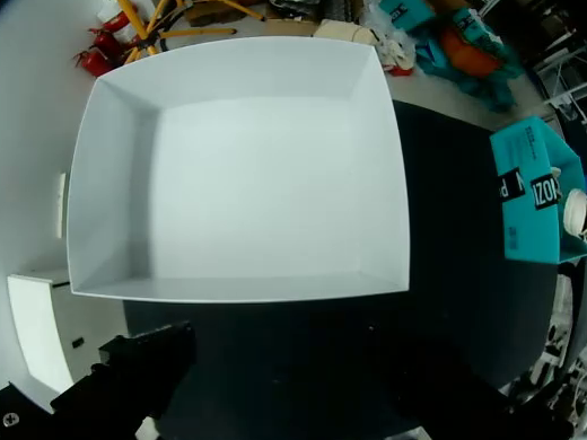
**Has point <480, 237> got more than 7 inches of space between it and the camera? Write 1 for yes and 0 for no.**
1

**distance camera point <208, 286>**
The distance from the camera to point <208, 286> is 27.0 centimetres.

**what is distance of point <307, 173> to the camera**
Seen from the camera, point <307, 173> lies at a depth of 35.3 centimetres.

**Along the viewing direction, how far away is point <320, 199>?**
From the viewpoint of this photo, point <320, 199> is 35.2 centimetres away.

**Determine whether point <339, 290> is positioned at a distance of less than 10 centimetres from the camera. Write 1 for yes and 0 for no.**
0

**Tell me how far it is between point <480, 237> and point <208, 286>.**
Point <480, 237> and point <208, 286> are 49.7 centimetres apart.

